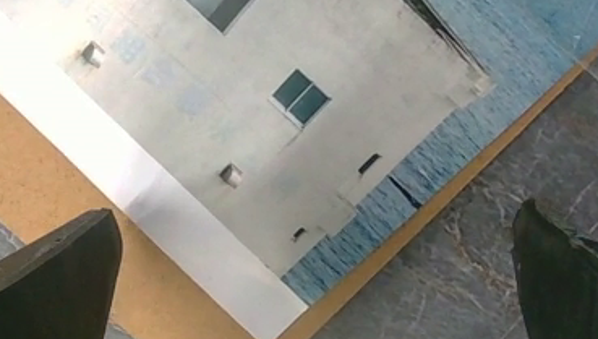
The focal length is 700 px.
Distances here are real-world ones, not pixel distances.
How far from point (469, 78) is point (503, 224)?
1.37 inches

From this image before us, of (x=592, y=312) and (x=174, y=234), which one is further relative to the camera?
(x=174, y=234)

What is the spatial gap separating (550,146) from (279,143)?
0.189 ft

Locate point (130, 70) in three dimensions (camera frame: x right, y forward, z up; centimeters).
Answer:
(-3.6, 15.2, 2.1)

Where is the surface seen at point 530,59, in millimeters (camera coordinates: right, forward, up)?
(46, 138, 22)

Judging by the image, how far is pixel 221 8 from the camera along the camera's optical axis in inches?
5.71

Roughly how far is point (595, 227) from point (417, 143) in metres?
0.044

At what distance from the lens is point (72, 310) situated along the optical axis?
0.404 feet

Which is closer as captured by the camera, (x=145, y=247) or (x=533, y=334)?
(x=533, y=334)

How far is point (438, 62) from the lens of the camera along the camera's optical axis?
0.462ft

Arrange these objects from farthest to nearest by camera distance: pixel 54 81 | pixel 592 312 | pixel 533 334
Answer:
1. pixel 54 81
2. pixel 533 334
3. pixel 592 312

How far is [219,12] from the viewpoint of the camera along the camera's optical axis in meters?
0.145

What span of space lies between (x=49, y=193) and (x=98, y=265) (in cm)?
3.5

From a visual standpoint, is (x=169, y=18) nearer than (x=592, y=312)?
No

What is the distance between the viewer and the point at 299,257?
156 mm

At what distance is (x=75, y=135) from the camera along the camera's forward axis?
15.8 centimetres

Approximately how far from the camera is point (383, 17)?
0.140 m

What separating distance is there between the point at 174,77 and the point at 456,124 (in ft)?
0.198

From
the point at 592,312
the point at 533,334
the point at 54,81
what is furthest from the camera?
the point at 54,81

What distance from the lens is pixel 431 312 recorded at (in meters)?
0.162

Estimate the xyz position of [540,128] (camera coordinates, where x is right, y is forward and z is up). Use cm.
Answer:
(5.1, 14.7, 0.9)

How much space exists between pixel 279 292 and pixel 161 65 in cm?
5.7

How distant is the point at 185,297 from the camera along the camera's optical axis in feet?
0.540
